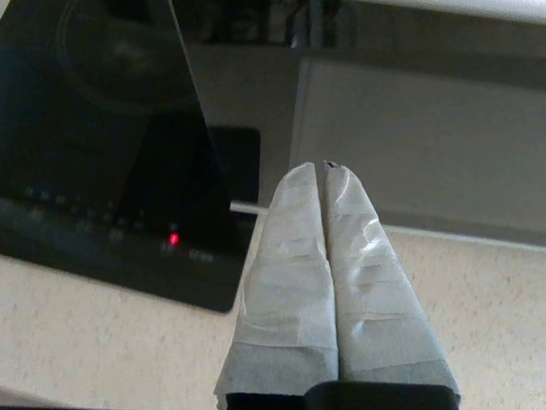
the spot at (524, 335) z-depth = 14.0 inches
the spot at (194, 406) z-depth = 13.1 inches
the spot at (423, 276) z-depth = 14.4 inches
